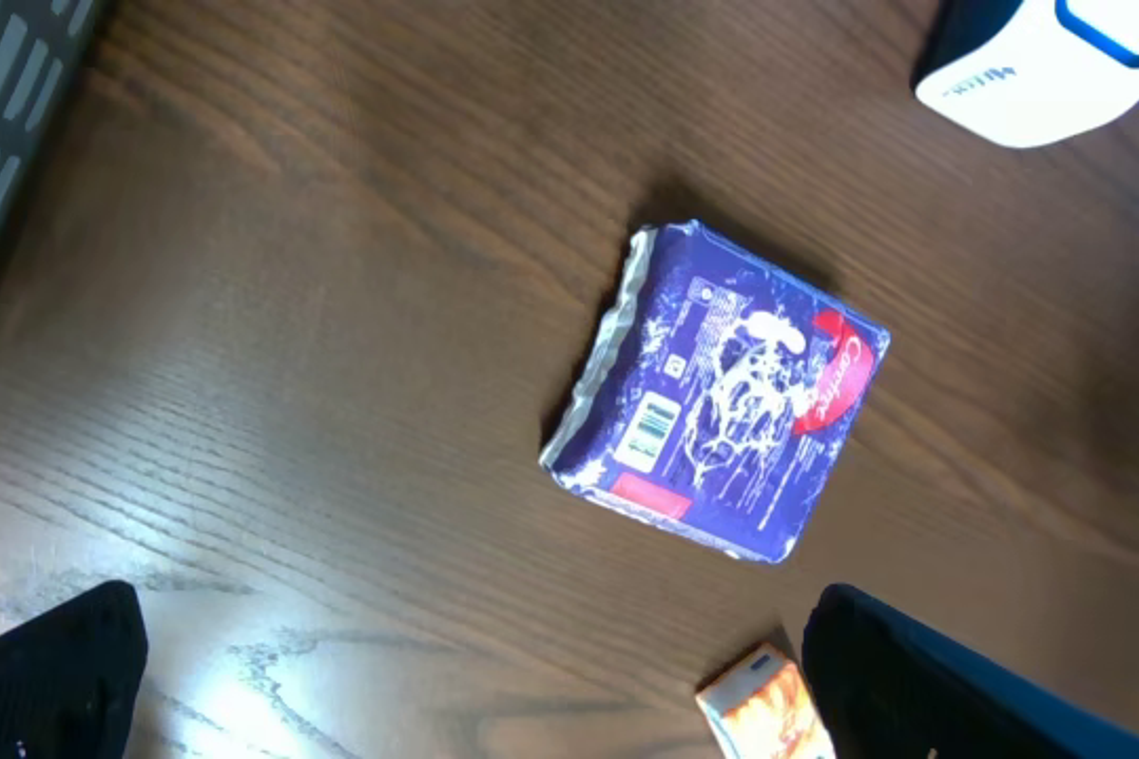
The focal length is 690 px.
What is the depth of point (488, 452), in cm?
33.9
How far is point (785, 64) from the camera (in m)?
0.348
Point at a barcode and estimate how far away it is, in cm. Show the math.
Position in the image: (646, 435)
Edge pixels: (630, 467), (665, 397)
Size in pixels = √((665 - 630)² + (467 - 397)²) = 78 px
Real size ≈ 3.4 cm
Distance = focal length · real size / size in pixels = 690 · 3.4 / 78 = 30.1 cm
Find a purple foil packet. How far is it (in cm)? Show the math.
Position in the image: (735, 357)
Edge pixels: (657, 525), (771, 267)
Size in pixels = √((771 - 657)² + (525 - 267)²) = 282 px
Real size ≈ 12.5 cm
Distance = focal length · real size / size in pixels = 690 · 12.5 / 282 = 30.6 cm
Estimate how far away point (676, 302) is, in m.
0.292
